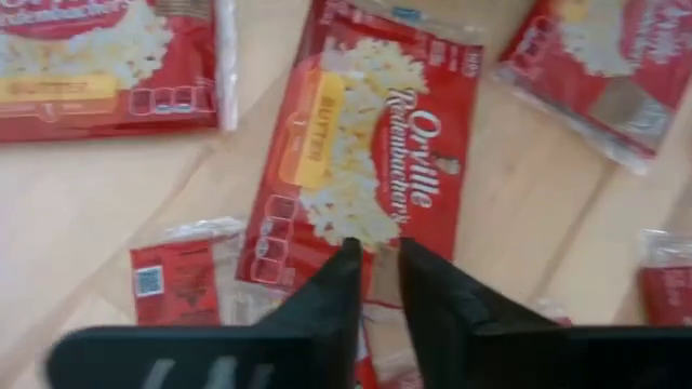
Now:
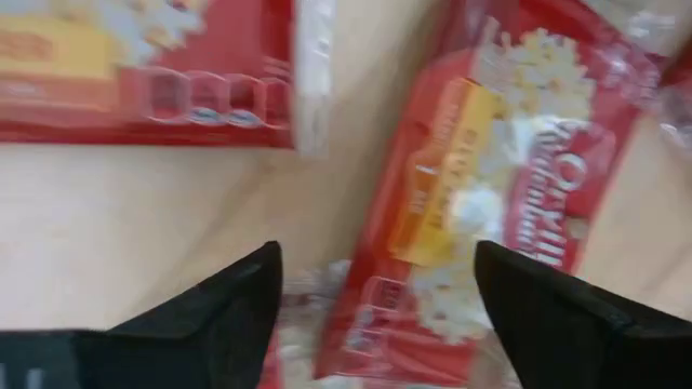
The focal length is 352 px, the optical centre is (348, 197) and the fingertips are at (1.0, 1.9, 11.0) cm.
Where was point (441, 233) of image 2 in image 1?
[319, 163]
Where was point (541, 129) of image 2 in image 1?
[386, 95]
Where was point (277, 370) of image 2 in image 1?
[212, 271]
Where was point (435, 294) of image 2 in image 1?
[322, 209]
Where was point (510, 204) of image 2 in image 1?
[377, 147]
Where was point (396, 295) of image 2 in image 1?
[290, 209]
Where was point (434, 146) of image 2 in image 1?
[303, 108]
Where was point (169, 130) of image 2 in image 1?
[144, 120]
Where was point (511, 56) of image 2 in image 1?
[349, 55]
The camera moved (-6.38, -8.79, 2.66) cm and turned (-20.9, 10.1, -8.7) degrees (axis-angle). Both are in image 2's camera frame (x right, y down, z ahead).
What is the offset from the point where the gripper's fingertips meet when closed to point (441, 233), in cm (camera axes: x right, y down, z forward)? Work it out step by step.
Match in image 1: (319, 163)
Lens distortion: small
Corrected for the turn = (319, 163) rotated by (20.9, -10.1, 8.7) degrees = (264, 9)
Shift in y = 9 - 233 = -224 px
Pixels from centre = 9 - 197 = -188 px
Depth = (focal length × move down - pixels from centre × move ahead) / shift = (352 × (-8.79) - (-188) × 2.66) / (-224) = (-3094.08 - (-500.08)) / (-224) = -2594 / (-224) = 11.6 cm
Right of the camera = (x - centre x) × depth / focal length = (441 - 348) × 11.6 / 352 = 3.1 cm
Down from the camera = (y - centre y) × depth / focal length = (233 - 197) × 11.6 / 352 = 1.2 cm
From the fingertips = (right, down, depth) - fingertips = (3.1, 1.2, 11.6) - (1.0, 1.9, 11.0) = (2.1, -0.7, 0.6) cm
Between the fingers? maybe
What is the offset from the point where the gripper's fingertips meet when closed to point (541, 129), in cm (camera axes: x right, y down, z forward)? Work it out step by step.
Match in image 1: (386, 95)
Lens distortion: small
Corrected for the turn = (386, 95) rotated by (20.9, -10.1, 8.7) degrees = (354, -63)
Shift in y = -63 - 129 = -192 px
Pixels from centre = -63 - 197 = -260 px
Depth = (focal length × move down - pixels from centre × move ahead) / shift = (352 × (-8.79) - (-260) × 2.66) / (-192) = (-3094.08 - (-691.6)) / (-192) = -2402.48 / (-192) = 12.5 cm
Right of the camera = (x - centre x) × depth / focal length = (541 - 348) × 12.5 / 352 = 6.9 cm
Down from the camera = (y - centre y) × depth / focal length = (129 - 197) × 12.5 / 352 = -2.4 cm
From the fingertips = (right, down, depth) - fingertips = (6.9, -2.4, 12.5) - (1.0, 1.9, 11.0) = (5.9, -4.3, 1.5) cm
Between the fingers? no
